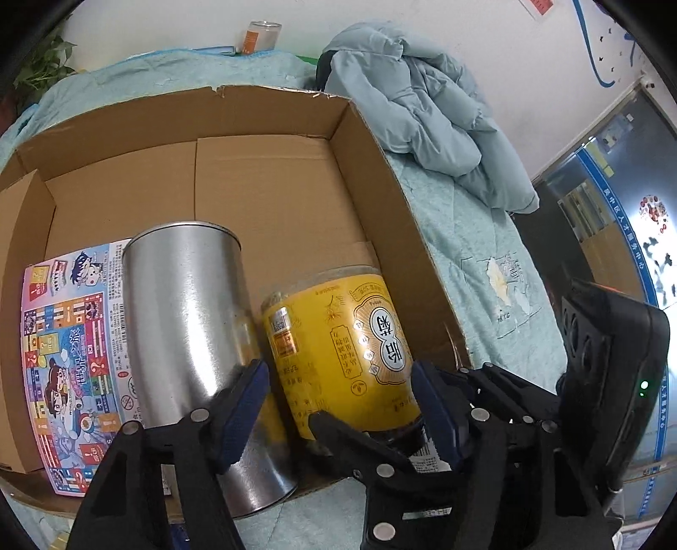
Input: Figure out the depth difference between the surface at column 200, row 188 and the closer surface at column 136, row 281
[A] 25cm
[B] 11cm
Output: [B] 11cm
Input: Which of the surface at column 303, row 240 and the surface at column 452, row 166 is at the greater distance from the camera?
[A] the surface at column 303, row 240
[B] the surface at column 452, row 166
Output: [B] the surface at column 452, row 166
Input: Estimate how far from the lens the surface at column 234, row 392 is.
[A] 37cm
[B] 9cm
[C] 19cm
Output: [B] 9cm
